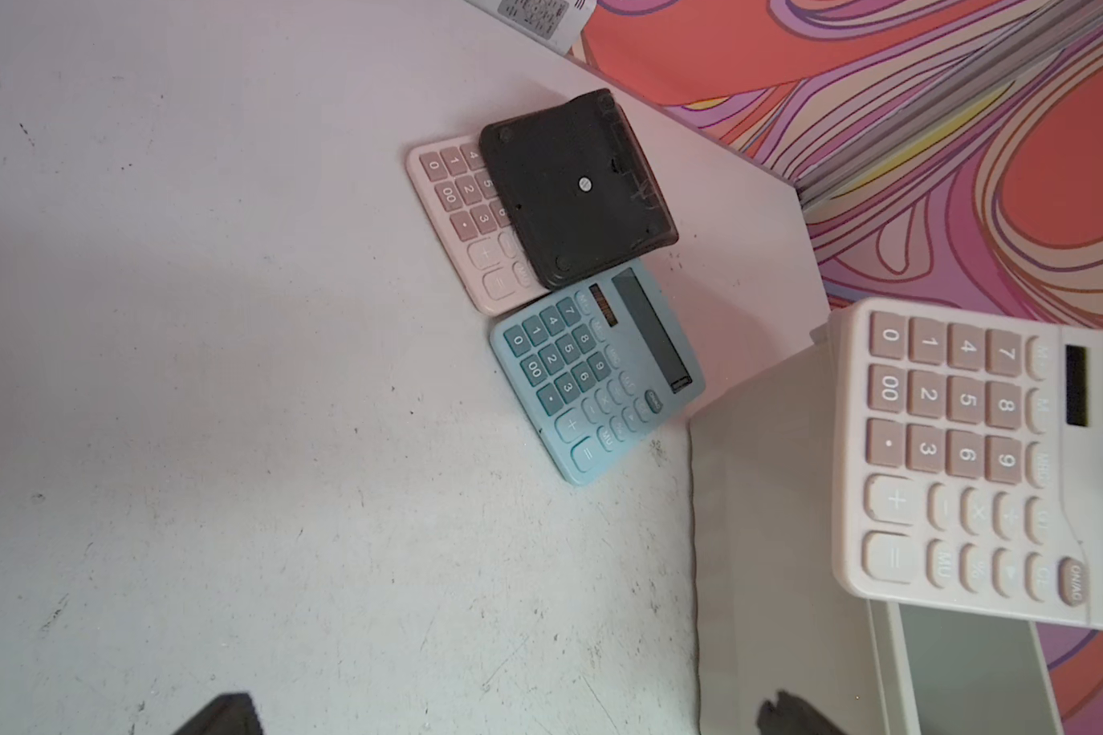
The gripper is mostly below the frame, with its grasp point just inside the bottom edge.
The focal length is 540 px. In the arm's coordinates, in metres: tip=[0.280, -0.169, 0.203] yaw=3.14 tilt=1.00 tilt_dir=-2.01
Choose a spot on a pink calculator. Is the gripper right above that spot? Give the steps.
Pink calculator: pixel (964, 456)
Where the gripper would land: (269, 689)
Error right in the image ~ 0.222 m
Error up in the image ~ 0.084 m
Image right, in the arm's axes = (cos(yaw), sin(yaw)) = (cos(3.14), sin(3.14)) = (-1.000, 0.002)
Image up, in the arm's axes = (-sin(yaw), cos(yaw)) = (-0.002, -1.000)
Move = error right * image right + error up * image up = 0.222 * (-1.000, 0.002) + 0.084 * (-0.002, -1.000) = (-0.222, -0.084) m
Target = tip + move = (0.280, -0.169) + (-0.222, -0.084) = (0.058, -0.253) m
Distance to move = sqrt((-0.222)**2 + (-0.084)**2) = 0.237 m
Lined up (within 0.02 m)? 0.237 >= 0.02, so no
